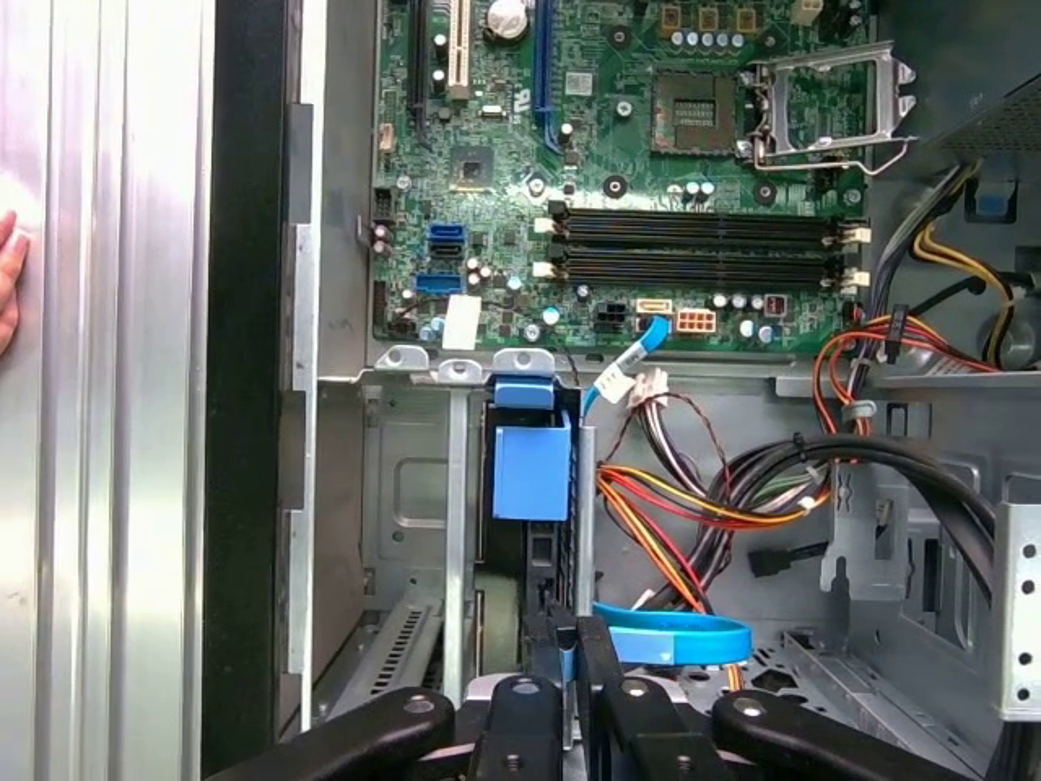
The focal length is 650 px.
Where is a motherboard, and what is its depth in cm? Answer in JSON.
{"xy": [573, 179], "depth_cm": 32.1}
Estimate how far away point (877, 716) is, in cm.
24.5
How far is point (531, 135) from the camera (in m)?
0.321
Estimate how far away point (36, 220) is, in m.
0.339
